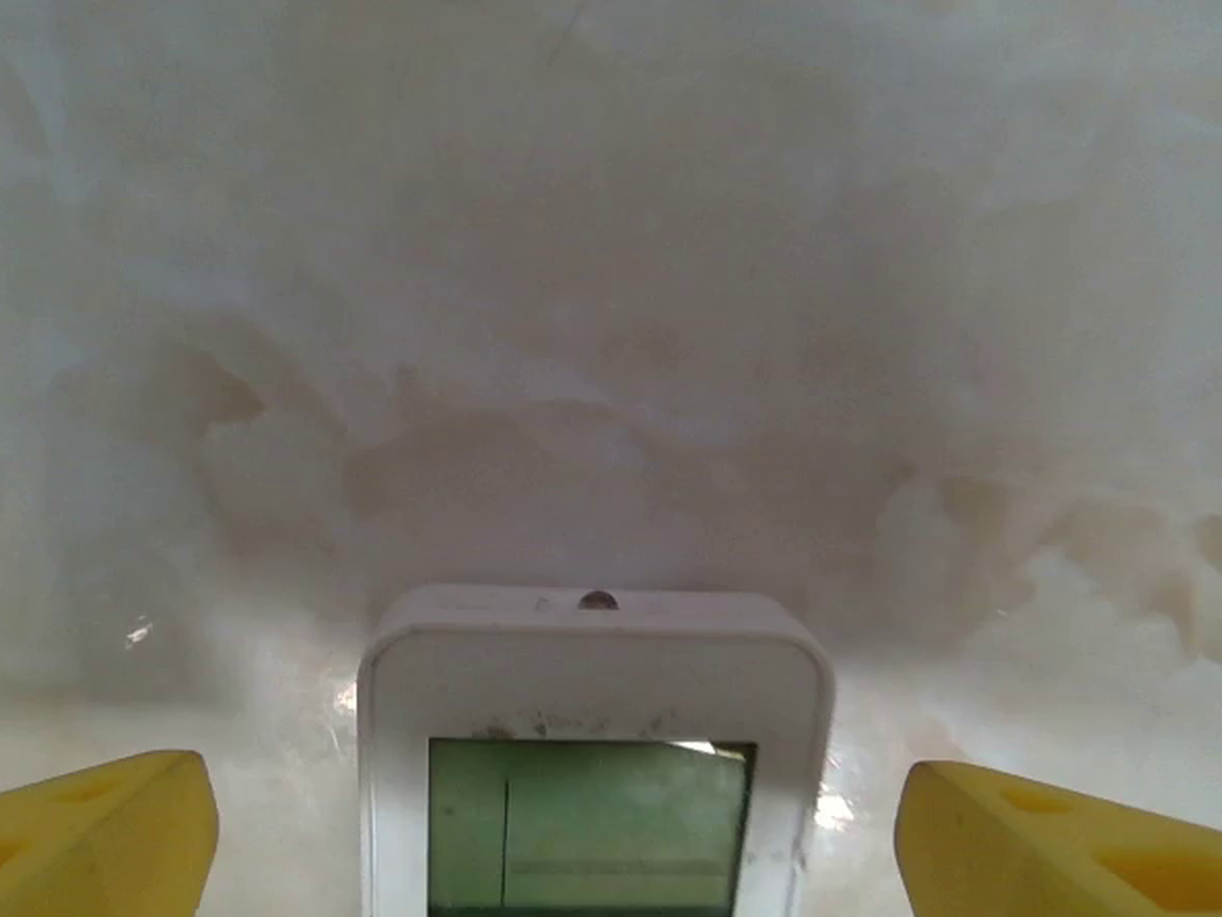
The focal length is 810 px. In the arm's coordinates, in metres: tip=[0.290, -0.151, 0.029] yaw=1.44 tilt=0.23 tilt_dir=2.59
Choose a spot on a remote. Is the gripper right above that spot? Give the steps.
Remote: pixel (594, 681)
Spot straight below the gripper: (555, 792)
Error right in the image: about 0.004 m
Error up in the image: about 0.015 m
Image right, in the arm's axes = (cos(yaw), sin(yaw)) = (cos(1.44), sin(1.44)) = (0.130, 0.991)
Image up, in the arm's axes = (-sin(yaw), cos(yaw)) = (-0.991, 0.130)
Move = error right * image right + error up * image up = 0.004 * (0.130, 0.991) + 0.015 * (-0.991, 0.130) = (-0.014, 0.006) m
New position = tip + move = (0.290, -0.151) + (-0.014, 0.006) = (0.276, -0.145) m
Distance to move = sqrt((-0.014)^2 + 0.006^2) = 0.015 m
Lined up (within 0.02 m)? 0.015 < 0.02, so yes
